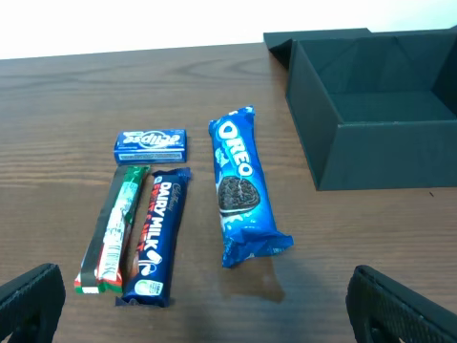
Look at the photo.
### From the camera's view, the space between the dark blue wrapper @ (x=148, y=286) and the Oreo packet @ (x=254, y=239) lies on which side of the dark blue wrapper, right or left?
right

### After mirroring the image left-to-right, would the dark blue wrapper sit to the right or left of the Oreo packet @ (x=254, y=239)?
right

